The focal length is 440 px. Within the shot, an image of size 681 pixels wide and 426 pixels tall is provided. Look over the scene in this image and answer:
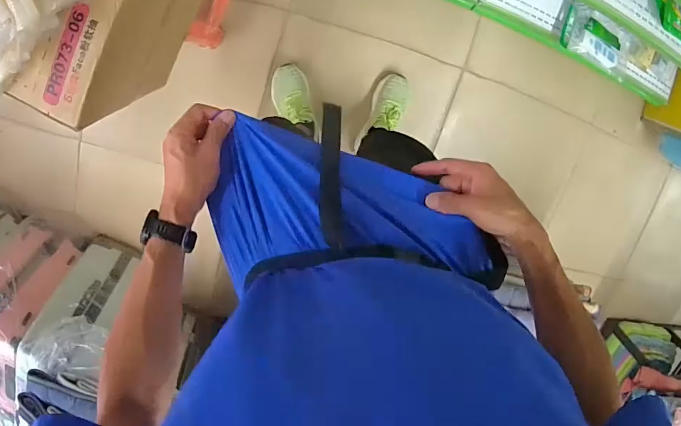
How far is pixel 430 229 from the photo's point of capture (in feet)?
1.587

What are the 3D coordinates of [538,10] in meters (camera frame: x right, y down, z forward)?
(0.638, -0.620, 1.186)

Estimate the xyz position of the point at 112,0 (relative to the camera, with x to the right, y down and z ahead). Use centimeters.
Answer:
(-28.5, -26.2, 45.2)

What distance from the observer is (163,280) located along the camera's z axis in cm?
42.8

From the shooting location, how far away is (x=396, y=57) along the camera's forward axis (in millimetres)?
1376

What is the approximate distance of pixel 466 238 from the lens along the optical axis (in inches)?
19.75

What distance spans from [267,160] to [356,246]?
0.145 m

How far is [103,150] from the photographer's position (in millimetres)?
1397

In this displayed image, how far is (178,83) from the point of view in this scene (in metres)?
1.365

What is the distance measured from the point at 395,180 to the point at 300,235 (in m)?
0.137

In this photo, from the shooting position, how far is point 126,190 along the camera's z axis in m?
1.411

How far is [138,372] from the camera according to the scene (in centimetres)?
38.8

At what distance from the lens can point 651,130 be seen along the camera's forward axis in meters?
1.684

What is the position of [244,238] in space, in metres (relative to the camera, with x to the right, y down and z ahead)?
(-0.104, 0.028, 0.471)
